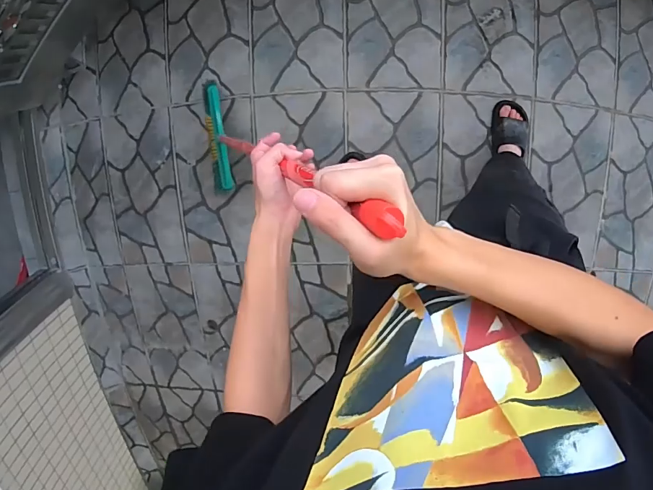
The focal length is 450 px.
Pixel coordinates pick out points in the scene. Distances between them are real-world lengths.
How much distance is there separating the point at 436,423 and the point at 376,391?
0.059m

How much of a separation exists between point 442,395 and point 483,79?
1.250 m

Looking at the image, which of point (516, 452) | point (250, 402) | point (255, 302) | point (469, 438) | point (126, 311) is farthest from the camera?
point (126, 311)

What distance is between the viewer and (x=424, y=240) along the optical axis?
0.340 metres

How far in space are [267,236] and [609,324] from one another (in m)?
0.371

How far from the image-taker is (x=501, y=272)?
0.326m

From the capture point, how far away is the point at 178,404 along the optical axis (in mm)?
1878

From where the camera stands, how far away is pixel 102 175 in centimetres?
152.0

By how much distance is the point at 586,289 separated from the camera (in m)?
0.318

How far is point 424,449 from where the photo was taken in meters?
0.236

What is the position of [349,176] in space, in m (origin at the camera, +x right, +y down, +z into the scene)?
(0.015, -0.047, 0.304)

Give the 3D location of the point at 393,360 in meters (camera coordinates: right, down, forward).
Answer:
(0.050, 0.087, 0.326)

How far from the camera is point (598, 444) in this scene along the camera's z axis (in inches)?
7.70

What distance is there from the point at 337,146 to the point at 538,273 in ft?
3.736

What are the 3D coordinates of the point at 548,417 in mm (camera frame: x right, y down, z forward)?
(135, 103, 232)

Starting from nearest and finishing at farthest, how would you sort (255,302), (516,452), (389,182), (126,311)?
(516,452) → (389,182) → (255,302) → (126,311)

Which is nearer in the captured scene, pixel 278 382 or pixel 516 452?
pixel 516 452

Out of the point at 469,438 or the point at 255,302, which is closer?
the point at 469,438

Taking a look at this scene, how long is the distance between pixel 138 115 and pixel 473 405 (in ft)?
4.905

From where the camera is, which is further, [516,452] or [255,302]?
[255,302]

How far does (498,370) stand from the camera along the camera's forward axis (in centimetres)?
29.9

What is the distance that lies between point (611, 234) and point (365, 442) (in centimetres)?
150.9

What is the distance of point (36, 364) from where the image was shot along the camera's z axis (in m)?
1.387
